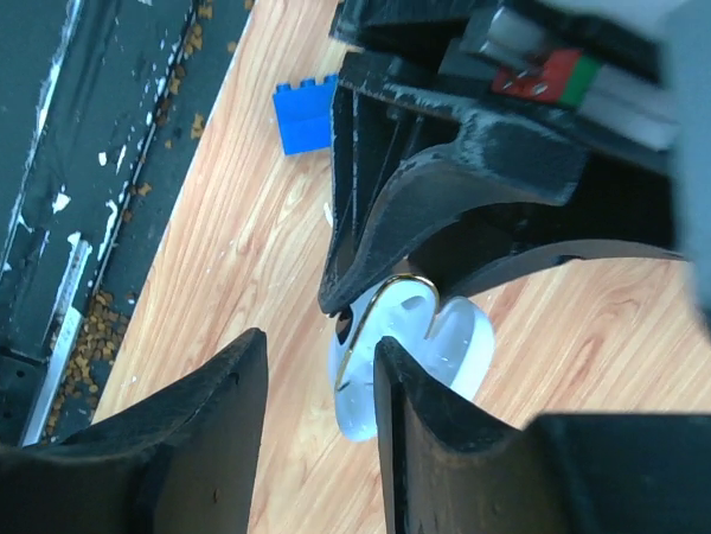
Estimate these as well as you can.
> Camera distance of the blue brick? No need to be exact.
318 millimeters
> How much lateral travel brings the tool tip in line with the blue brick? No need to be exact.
19 millimeters to the left
